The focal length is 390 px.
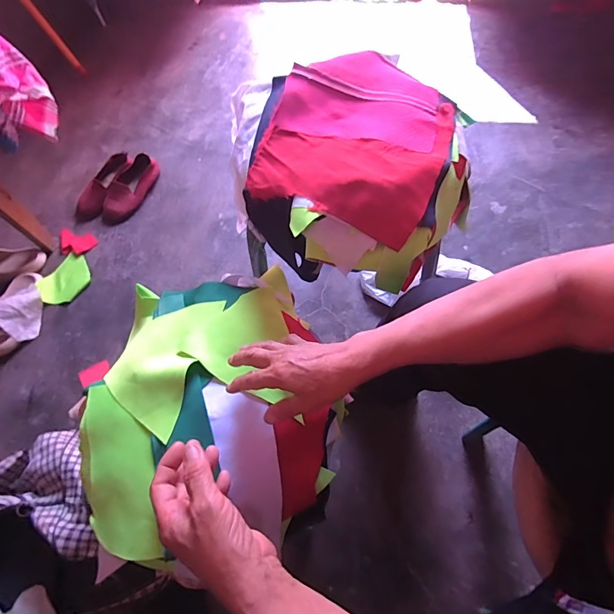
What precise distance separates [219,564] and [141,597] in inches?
16.31

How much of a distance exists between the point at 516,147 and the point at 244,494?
1136 mm

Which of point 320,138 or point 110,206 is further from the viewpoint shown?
point 110,206

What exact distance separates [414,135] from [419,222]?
5.27 inches

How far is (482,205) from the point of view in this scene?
3.315 feet

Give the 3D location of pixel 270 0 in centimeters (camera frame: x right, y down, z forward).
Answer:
(-13.9, -116.9, 148.7)

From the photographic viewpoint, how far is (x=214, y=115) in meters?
1.215

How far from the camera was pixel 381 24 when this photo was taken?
1.555 metres

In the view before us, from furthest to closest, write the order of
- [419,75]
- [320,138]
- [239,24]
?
[419,75] > [239,24] > [320,138]

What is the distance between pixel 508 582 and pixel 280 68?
5.718ft

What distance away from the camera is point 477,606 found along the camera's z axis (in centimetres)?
61.6

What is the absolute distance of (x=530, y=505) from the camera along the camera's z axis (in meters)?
0.447

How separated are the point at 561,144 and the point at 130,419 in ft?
4.109

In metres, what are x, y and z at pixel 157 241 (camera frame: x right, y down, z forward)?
(-0.392, -0.172, 1.021)

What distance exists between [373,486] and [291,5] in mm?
1695

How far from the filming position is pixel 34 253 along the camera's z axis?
97.8cm

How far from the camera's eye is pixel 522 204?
0.999 meters

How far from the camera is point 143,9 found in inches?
58.64

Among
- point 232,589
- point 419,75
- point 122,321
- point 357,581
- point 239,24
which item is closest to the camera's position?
point 232,589

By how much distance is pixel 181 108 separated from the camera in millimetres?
1248

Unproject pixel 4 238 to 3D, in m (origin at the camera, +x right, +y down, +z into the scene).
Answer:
(-0.800, -0.182, 1.034)

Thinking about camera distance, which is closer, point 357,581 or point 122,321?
point 357,581

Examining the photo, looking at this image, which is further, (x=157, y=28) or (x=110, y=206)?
(x=157, y=28)
